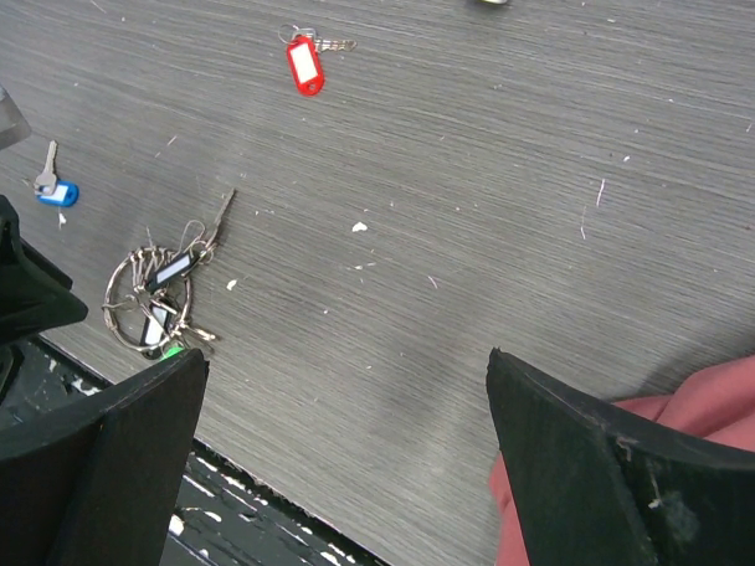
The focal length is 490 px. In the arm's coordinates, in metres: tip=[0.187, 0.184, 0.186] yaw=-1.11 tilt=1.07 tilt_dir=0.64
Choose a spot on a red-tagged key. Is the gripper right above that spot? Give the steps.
Red-tagged key: at (303, 61)
Where the gripper would land: (436, 374)
Error right in the picture ≈ -0.088 m
Error up in the picture ≈ 0.234 m
Picture right, in the arm's axes = (cos(yaw), sin(yaw)) = (cos(-1.11), sin(-1.11)) = (0.445, -0.896)
Picture up, in the arm's axes = (-sin(yaw), cos(yaw)) = (0.896, 0.445)
Move = error right × picture right + error up × picture up = -0.088 × (0.445, -0.896) + 0.234 × (0.896, 0.445) = (0.171, 0.183) m
Target = tip + move = (0.187, 0.184) + (0.171, 0.183) = (0.358, 0.367) m
Length of the move = √(0.171² + 0.183²) = 0.250 m
Lined up (within 0.02 m)? 0.250 ≥ 0.02, so no
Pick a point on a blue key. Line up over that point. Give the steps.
Blue key: at (66, 193)
Where the gripper would land: (436, 374)
Error right in the picture ≈ -0.320 m
Error up in the picture ≈ 0.162 m
Picture right, in the arm's axes = (cos(yaw), sin(yaw)) = (cos(-1.11), sin(-1.11)) = (0.445, -0.896)
Picture up, in the arm's axes = (-sin(yaw), cos(yaw)) = (0.896, 0.445)
Move = error right × picture right + error up × picture up = -0.320 × (0.445, -0.896) + 0.162 × (0.896, 0.445) = (0.003, 0.359) m
Target = tip + move = (0.187, 0.184) + (0.003, 0.359) = (0.190, 0.543) m
Length of the move = √(0.003² + 0.359²) = 0.359 m
Lined up before moving (within 0.02 m)? 0.359 ≥ 0.02, so no
